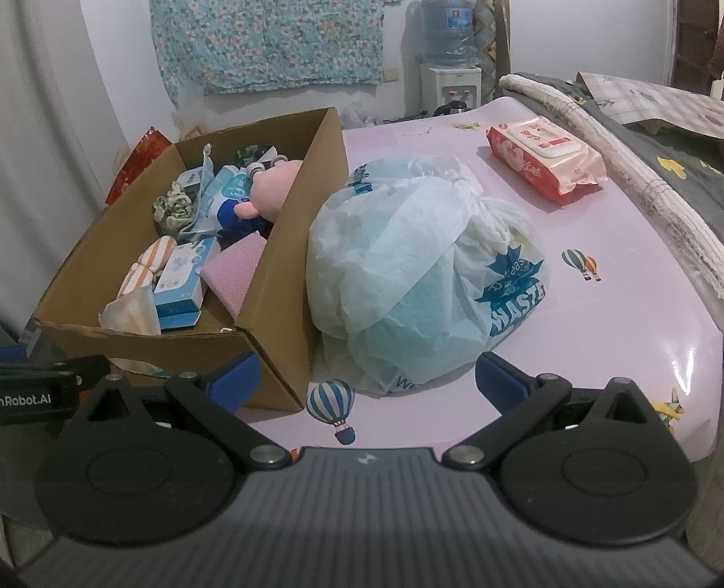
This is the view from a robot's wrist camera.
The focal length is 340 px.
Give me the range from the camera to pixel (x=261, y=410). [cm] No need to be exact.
27 cm
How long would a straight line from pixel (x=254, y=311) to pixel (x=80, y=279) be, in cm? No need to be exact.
31 cm
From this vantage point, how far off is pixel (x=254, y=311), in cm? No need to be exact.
18 cm
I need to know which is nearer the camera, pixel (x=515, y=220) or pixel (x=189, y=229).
Pixel (x=515, y=220)
